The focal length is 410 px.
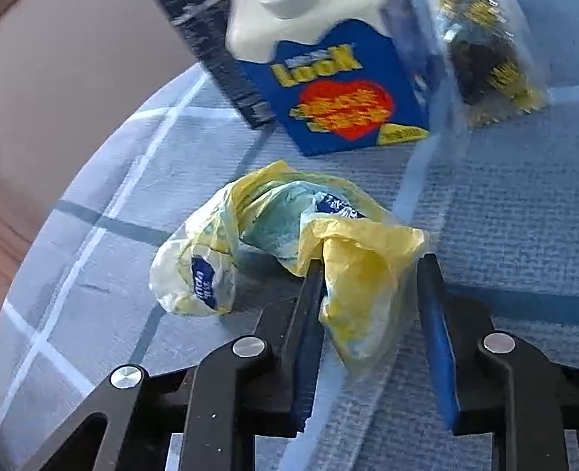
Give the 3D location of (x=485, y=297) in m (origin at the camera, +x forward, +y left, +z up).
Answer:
(0.131, -0.067, -0.024)

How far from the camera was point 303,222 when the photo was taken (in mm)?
126

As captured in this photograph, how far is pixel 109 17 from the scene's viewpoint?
125.8 centimetres

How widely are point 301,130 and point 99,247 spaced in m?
0.172

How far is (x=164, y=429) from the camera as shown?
76 millimetres

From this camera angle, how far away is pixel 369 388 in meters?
0.136

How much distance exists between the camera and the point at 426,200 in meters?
0.165

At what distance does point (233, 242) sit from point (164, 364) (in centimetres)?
8.2

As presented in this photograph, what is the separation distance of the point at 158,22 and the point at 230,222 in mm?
1605

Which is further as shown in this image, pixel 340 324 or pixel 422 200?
pixel 422 200

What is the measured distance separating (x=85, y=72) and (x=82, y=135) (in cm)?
22.3

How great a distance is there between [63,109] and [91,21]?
1.090 ft

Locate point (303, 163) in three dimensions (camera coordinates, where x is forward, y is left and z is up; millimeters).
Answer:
(218, -7, 39)

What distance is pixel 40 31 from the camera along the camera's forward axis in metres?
1.064

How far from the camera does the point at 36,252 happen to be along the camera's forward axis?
31.4 cm

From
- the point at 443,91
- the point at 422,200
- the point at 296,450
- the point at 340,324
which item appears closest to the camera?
the point at 340,324

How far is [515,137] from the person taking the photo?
0.508 ft

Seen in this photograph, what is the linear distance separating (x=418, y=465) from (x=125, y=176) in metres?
0.280

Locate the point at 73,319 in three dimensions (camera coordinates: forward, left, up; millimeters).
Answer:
(246, 147, -61)

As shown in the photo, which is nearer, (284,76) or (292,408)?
(292,408)

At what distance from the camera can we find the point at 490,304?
129 millimetres

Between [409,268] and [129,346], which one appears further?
[129,346]

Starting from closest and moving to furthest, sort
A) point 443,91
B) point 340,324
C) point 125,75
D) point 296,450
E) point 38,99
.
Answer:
1. point 340,324
2. point 296,450
3. point 443,91
4. point 38,99
5. point 125,75
